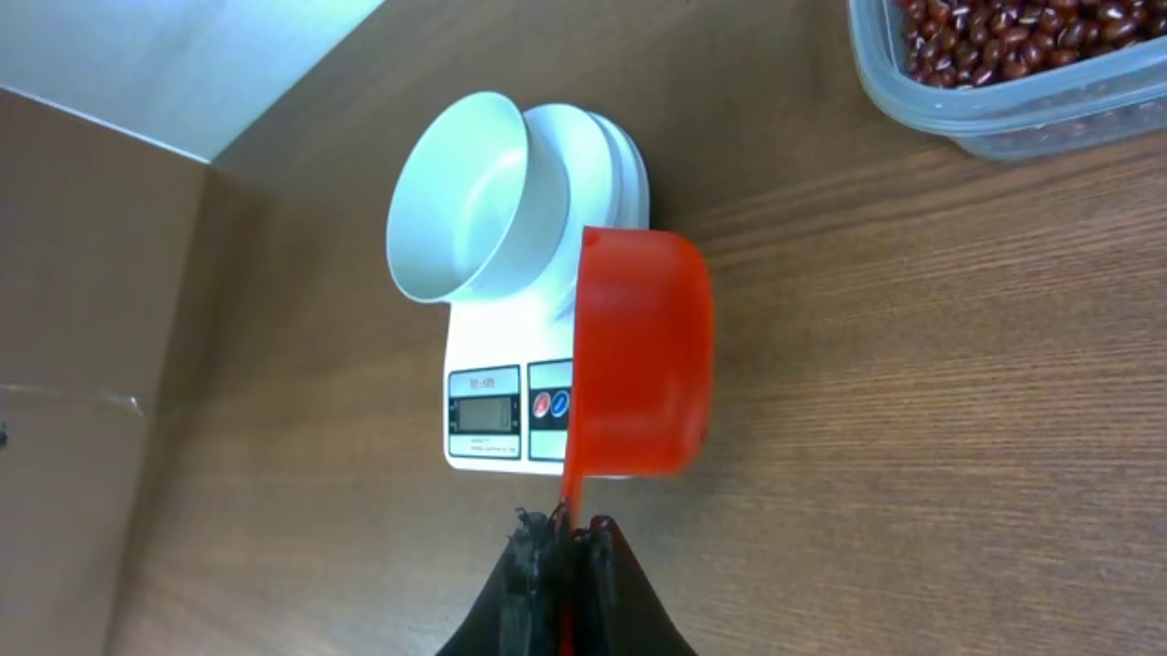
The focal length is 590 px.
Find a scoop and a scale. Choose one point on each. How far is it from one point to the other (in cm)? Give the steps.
Scoop: pixel (642, 374), depth: about 11.0 cm
Scale: pixel (507, 339), depth: about 35.9 cm
Gap across the image: about 5.5 cm
Depth gap = 35.9 - 11.0 = 24.9 cm
Distance = sqrt(gap across the image^2 + depth gap^2) = sqrt(5.5^2 + 24.9^2) = 25.5 cm
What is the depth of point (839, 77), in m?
0.282
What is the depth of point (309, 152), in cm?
70.8
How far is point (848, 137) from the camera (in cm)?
27.2
